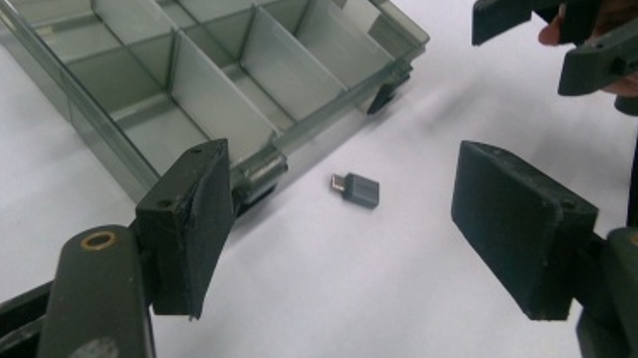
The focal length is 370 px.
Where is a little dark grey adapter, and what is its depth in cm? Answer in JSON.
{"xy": [357, 187], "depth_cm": 19.4}
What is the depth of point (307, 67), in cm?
18.6
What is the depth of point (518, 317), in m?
0.201
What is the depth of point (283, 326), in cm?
15.1
